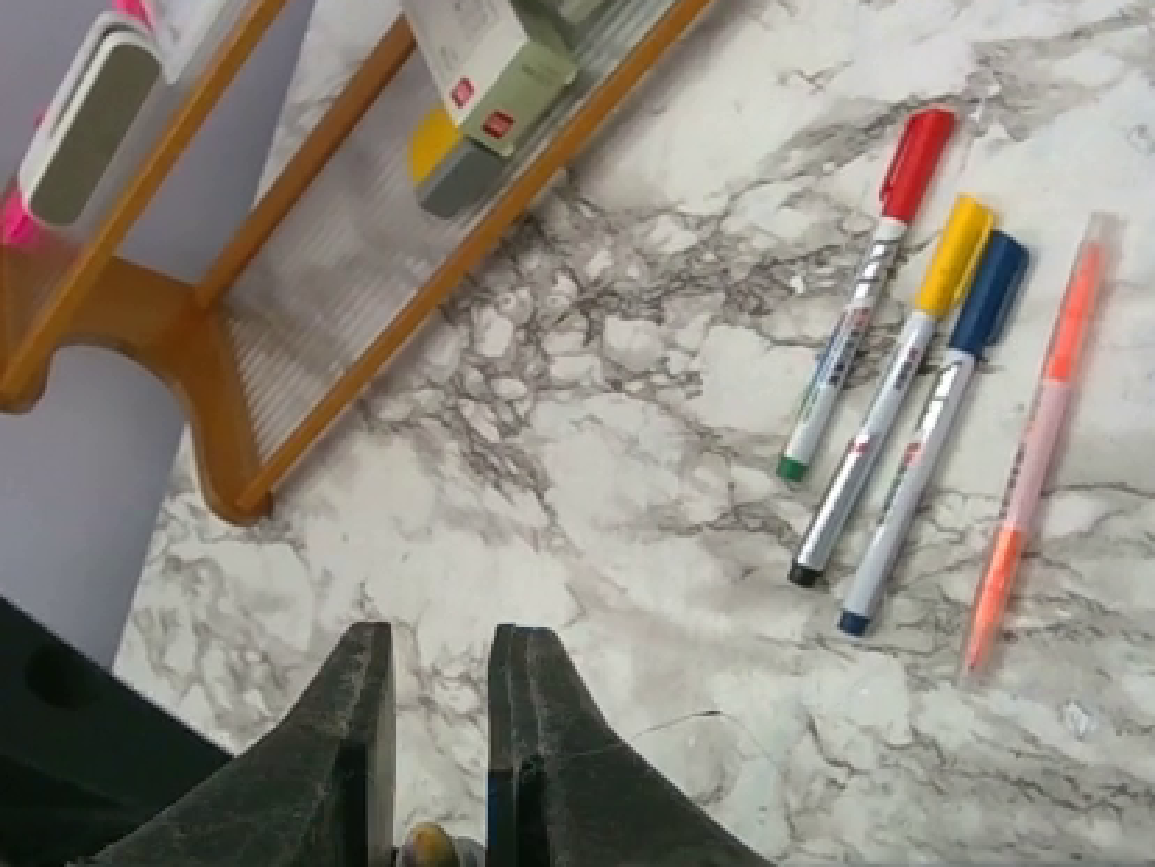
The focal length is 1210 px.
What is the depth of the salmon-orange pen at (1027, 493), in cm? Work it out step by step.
Physical span ≈ 14.9 cm
Opposite edges: (975, 669), (1109, 217)
Span in the image = √((1109 - 975)² + (669 - 217)²) = 471 px
Distance = focal length · physical span / span in the image = 1210 · 14.9 / 471 = 38.3 cm
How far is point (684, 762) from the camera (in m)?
0.455
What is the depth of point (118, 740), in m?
0.148
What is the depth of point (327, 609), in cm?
64.6
